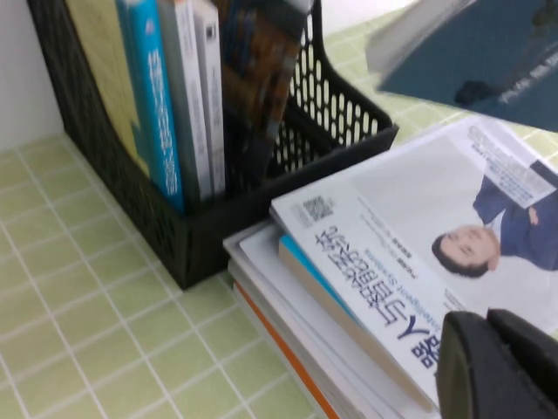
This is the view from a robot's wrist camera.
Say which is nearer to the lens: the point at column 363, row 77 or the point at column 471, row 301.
The point at column 471, row 301.
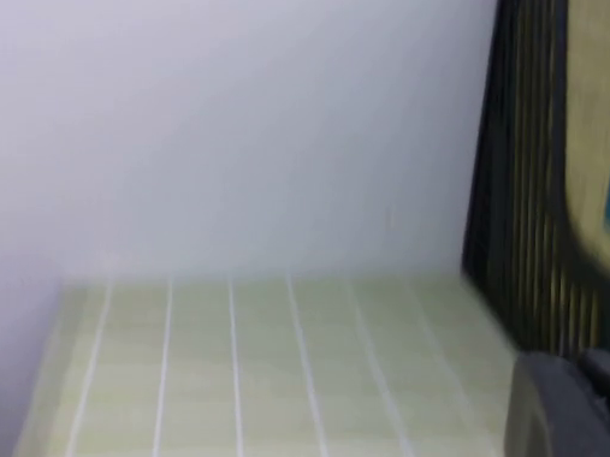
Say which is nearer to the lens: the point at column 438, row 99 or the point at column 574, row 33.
The point at column 574, row 33.
